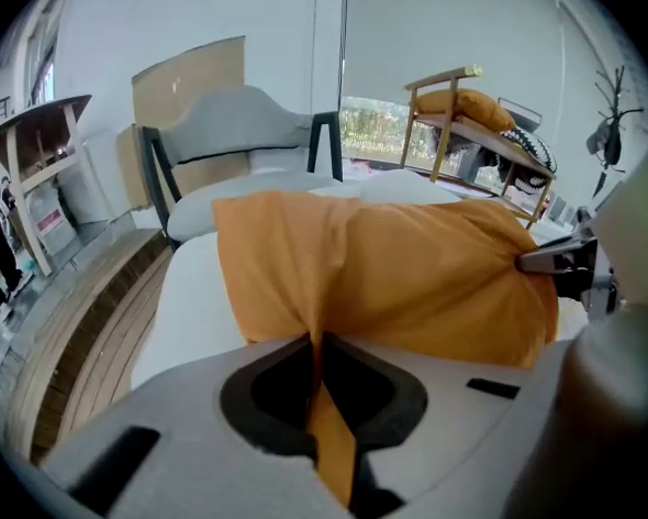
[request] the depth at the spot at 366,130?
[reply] 0.741 m
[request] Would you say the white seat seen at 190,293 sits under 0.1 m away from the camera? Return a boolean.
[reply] False
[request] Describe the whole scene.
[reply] A wide-angle view looks past a gripper holding part of an orange cloth spread over a white surface, while another gripper-like device touches the cloth at the right. Behind it are a grey chair with a dark frame and a wooden-framed seat with an orange cushion and a black-and-white patterned one. There is wooden decking on the left, and pale walls and a window area at the back.
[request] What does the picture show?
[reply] A gripper's dark jaws pinch an orange cloth lying on a white surface, with chairs behind it.
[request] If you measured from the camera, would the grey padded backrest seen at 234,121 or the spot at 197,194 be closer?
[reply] The spot at 197,194
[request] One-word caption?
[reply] Cloth
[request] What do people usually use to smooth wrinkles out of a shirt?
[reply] A hot iron
